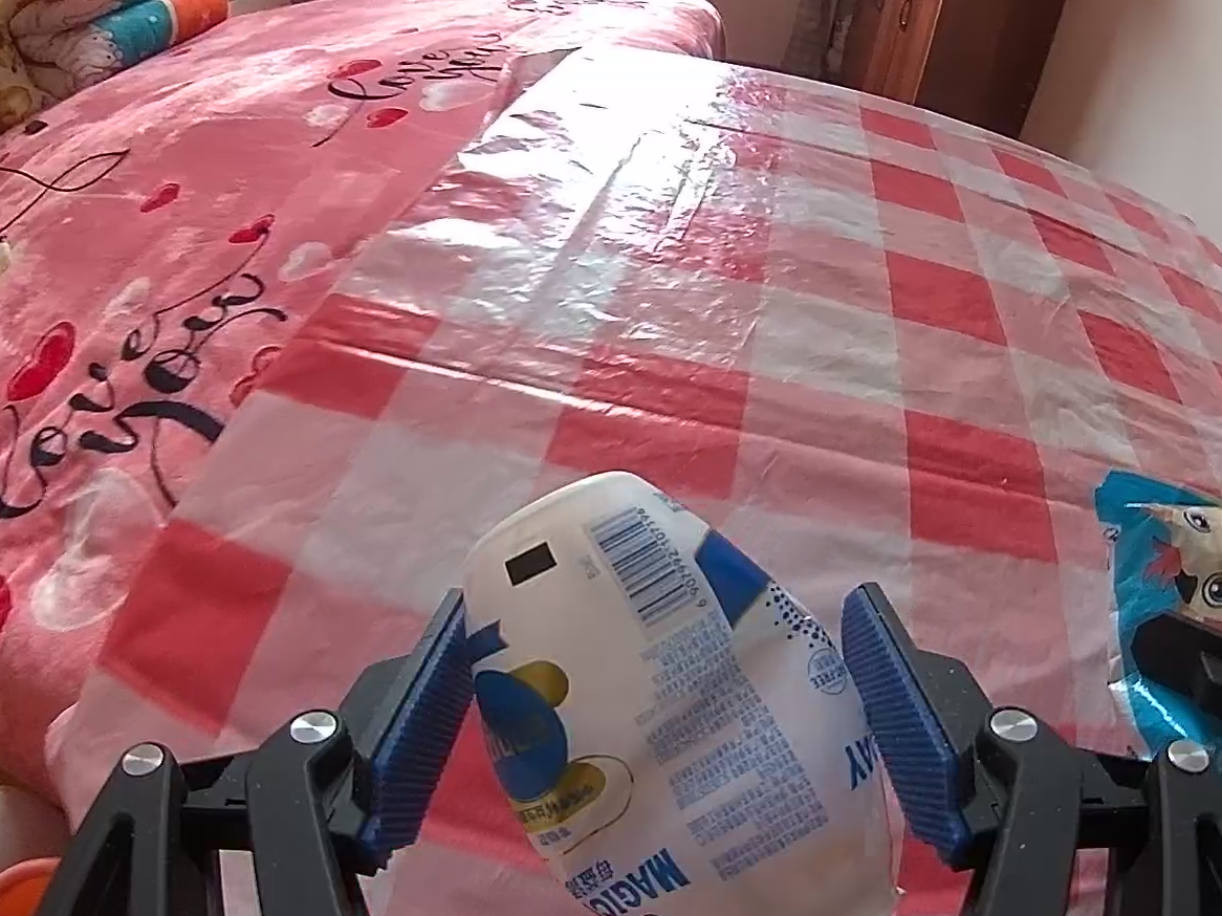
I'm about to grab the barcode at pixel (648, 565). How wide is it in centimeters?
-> 1.0 cm
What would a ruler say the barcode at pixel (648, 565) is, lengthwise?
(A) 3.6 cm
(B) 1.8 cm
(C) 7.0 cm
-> B
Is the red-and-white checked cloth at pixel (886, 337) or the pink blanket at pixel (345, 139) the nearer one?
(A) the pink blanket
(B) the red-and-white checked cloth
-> B
